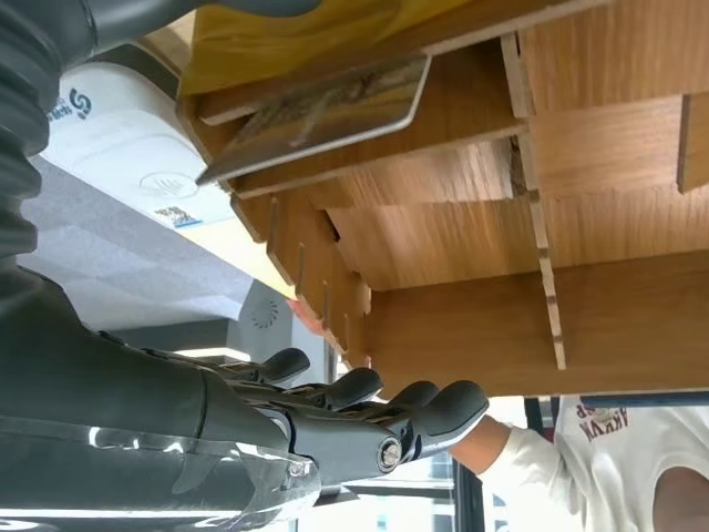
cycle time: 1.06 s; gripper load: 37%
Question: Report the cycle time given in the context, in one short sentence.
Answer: The cycle time is 1.06 s.

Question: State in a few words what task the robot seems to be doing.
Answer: Reaching toward a wooden shelf unit

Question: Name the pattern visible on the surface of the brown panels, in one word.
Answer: Woodgrain

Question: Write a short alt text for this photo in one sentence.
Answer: A black robotic hand reaches out beside a wooden unit with compartments, with a person in a white top nearby.

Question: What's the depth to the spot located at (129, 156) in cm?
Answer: 24.1cm

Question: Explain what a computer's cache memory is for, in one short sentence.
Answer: Cache memory keeps frequently used data close to the processor so it can be accessed faster.

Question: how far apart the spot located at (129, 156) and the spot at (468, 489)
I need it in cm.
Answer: 343.1cm

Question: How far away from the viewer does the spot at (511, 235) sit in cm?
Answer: 22.4cm

